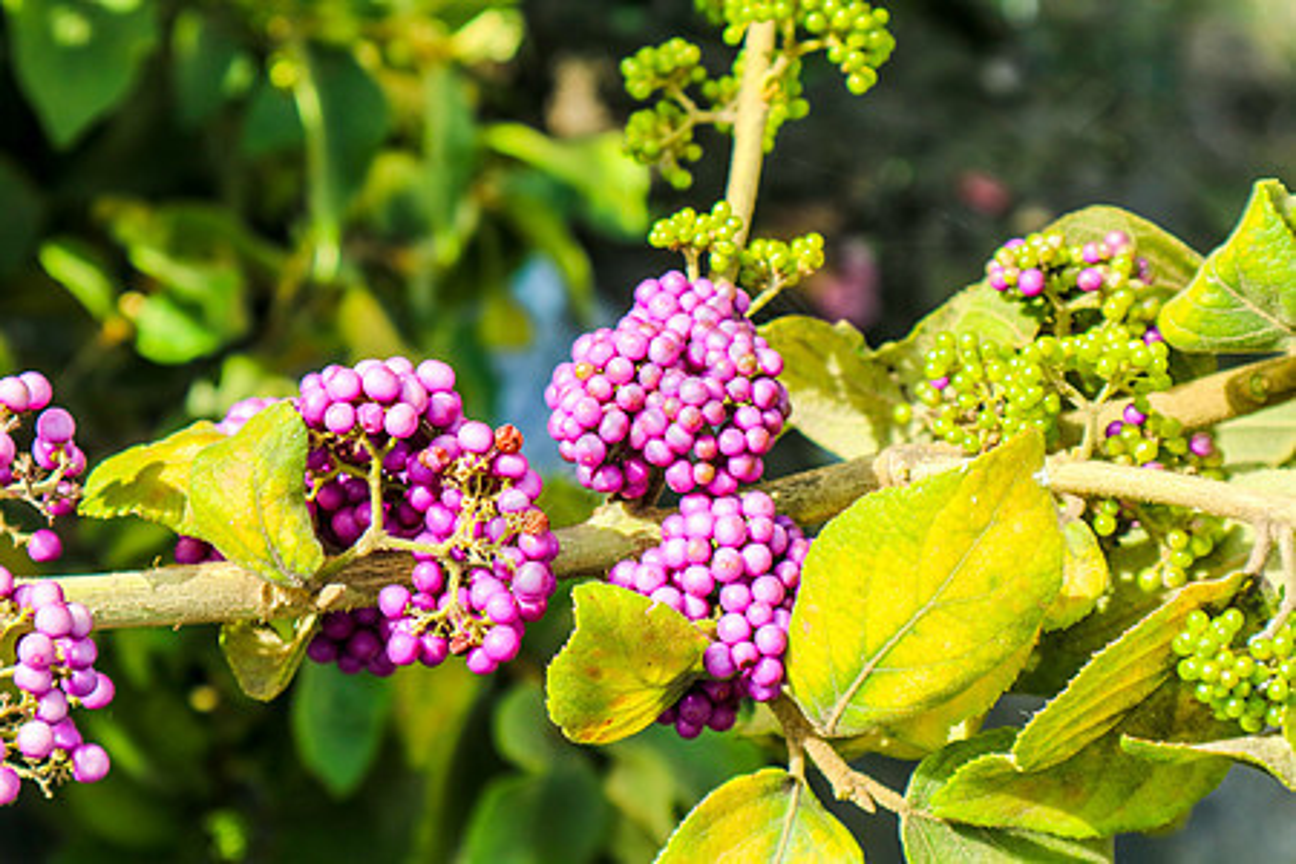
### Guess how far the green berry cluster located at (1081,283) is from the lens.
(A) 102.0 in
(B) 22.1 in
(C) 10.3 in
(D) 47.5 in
(C)

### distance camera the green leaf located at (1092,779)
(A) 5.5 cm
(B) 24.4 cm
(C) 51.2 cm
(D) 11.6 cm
(B)

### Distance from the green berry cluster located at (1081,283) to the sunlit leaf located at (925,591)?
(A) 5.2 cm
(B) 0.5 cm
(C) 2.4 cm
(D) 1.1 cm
(A)

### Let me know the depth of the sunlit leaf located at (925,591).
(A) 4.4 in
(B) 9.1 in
(B)

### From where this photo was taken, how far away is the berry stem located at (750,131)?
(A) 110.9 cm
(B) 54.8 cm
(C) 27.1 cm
(C)

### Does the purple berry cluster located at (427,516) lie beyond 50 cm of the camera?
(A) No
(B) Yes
(A)

